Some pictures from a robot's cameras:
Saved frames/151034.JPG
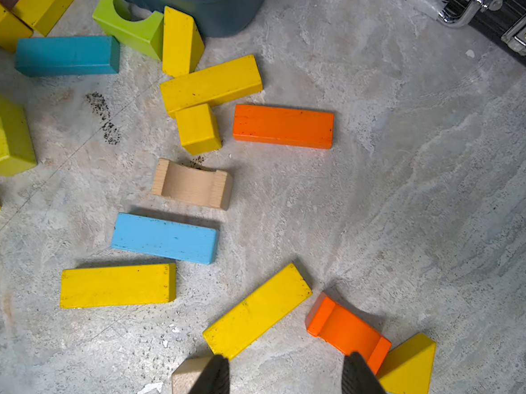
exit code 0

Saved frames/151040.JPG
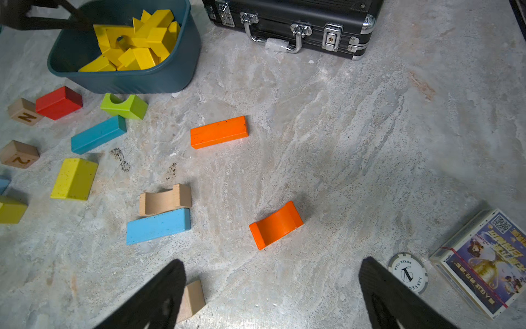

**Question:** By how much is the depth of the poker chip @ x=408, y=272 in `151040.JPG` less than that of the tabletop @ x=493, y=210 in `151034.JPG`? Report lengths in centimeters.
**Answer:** 6.3 centimeters

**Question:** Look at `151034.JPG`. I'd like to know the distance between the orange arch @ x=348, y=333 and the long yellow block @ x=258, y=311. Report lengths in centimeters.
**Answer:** approx. 7.4 centimeters

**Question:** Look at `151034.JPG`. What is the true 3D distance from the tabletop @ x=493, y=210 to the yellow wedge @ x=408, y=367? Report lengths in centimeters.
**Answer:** approx. 15.5 centimeters

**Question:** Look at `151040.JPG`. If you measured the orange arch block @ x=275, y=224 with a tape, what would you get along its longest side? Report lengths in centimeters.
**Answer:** approx. 5.9 centimeters

